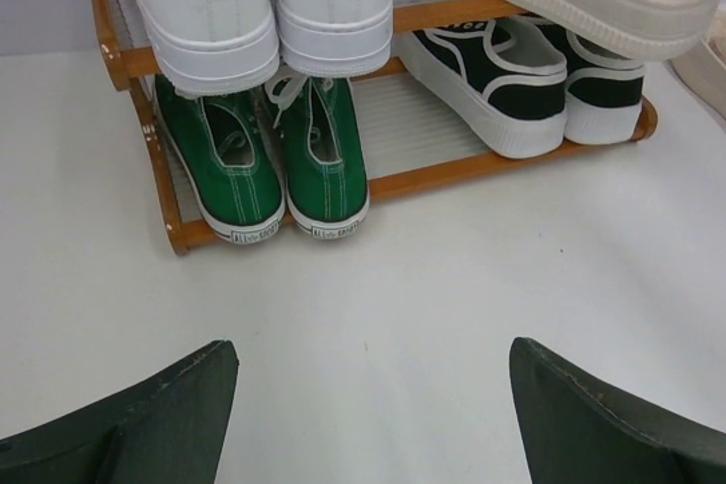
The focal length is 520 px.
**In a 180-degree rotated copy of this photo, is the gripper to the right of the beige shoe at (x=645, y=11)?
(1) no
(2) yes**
2

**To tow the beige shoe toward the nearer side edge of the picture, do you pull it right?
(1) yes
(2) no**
1

